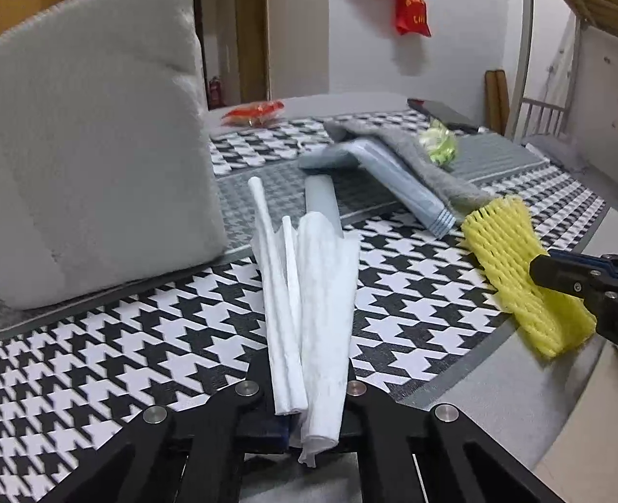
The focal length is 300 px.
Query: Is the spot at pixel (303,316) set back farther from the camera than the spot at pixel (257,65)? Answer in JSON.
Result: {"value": false}
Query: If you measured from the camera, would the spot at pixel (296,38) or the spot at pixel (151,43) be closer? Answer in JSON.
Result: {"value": "spot at pixel (151,43)"}
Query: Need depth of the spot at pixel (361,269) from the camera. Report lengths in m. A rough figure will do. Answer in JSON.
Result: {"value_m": 0.17}
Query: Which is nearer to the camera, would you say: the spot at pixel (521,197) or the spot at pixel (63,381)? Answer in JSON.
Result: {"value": "spot at pixel (63,381)"}
